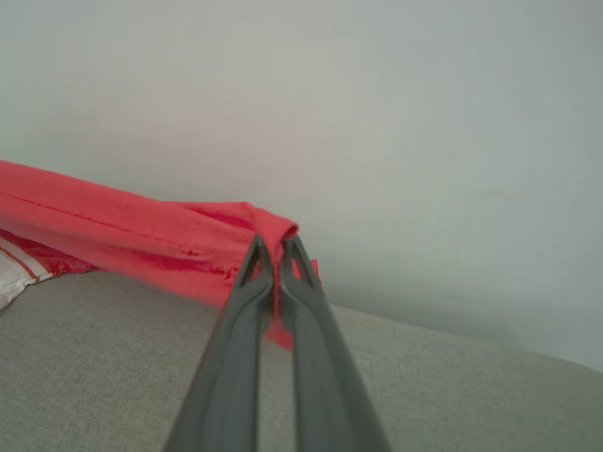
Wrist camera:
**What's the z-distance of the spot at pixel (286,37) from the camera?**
approx. 26.6 centimeters

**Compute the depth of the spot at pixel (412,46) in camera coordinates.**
approx. 26.1 centimeters

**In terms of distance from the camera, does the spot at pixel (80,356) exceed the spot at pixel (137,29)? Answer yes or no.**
no

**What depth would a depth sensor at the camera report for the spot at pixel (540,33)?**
approx. 24.4 centimeters

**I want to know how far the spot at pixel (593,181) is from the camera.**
approx. 31.3 centimeters

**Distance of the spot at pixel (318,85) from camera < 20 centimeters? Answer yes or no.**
no

